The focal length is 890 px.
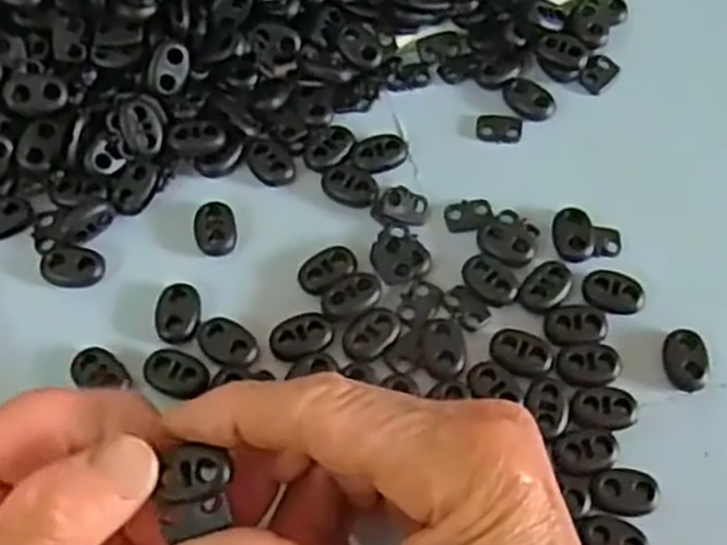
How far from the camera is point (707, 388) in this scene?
29.7cm

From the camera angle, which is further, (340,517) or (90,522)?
(340,517)

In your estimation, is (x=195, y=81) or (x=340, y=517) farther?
(x=195, y=81)

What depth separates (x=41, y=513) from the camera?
205 millimetres

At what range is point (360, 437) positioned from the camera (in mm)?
210

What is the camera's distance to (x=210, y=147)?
338mm

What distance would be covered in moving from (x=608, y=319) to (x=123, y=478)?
0.172 metres

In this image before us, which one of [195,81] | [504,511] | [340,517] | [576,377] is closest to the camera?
[504,511]

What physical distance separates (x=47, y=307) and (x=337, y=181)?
11.3cm

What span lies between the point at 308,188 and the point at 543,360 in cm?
11.0

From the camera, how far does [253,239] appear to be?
330mm

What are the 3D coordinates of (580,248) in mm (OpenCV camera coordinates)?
(79, -9, 321)

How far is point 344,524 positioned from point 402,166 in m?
0.145

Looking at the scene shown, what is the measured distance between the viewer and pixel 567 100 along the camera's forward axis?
354mm

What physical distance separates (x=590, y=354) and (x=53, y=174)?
0.667ft

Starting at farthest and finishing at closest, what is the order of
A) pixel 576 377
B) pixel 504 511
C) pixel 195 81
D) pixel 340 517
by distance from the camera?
pixel 195 81
pixel 576 377
pixel 340 517
pixel 504 511

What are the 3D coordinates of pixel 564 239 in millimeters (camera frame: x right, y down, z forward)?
(74, -12, 322)

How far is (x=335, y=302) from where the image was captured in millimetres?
309

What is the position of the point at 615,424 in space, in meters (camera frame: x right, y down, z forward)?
(0.083, 0.050, 0.288)

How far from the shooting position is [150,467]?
0.223 metres

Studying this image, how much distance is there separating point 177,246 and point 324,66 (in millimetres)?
92

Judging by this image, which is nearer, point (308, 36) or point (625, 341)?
point (625, 341)

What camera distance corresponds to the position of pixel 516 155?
1.128ft
